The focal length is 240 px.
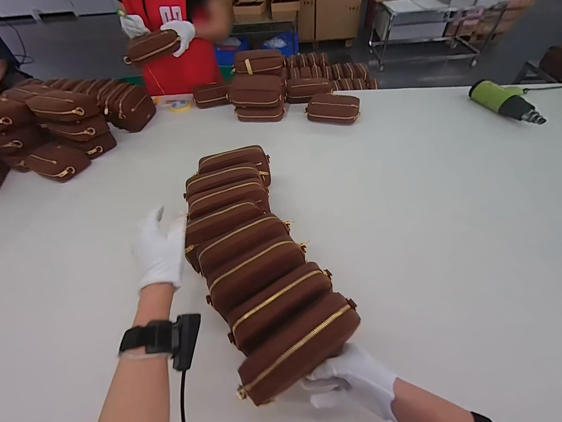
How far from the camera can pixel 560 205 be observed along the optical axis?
0.83 meters

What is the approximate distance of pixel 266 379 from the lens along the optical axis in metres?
0.32

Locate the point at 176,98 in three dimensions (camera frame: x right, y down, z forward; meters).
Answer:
(-0.494, -0.529, 1.114)

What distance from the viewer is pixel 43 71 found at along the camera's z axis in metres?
1.37

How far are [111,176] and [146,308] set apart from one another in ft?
2.68

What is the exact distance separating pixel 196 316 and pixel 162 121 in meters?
0.96

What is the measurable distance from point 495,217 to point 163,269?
1333 mm

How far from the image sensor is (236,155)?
64.6 centimetres

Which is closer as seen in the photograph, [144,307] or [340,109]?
[144,307]

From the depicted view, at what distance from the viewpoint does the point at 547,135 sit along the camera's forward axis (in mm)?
789

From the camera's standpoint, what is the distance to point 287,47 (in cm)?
240.0

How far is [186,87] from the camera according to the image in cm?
110.2

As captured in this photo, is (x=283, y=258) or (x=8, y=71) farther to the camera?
(x=8, y=71)

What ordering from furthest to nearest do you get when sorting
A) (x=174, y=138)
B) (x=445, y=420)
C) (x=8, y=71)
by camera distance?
1. (x=8, y=71)
2. (x=174, y=138)
3. (x=445, y=420)

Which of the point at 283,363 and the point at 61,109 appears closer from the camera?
the point at 283,363

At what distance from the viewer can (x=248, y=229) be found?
1.521ft

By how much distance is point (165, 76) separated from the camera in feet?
3.35

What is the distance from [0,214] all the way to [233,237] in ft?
2.77

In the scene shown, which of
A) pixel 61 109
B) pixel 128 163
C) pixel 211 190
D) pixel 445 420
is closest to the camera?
pixel 445 420

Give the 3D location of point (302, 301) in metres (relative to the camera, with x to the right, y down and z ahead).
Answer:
(0.036, 0.149, 0.390)

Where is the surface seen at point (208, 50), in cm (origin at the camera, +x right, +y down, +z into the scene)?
(-32.9, -73.1, 107.9)

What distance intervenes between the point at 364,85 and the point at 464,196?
2.407 ft

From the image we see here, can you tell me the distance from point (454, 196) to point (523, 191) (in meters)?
0.26
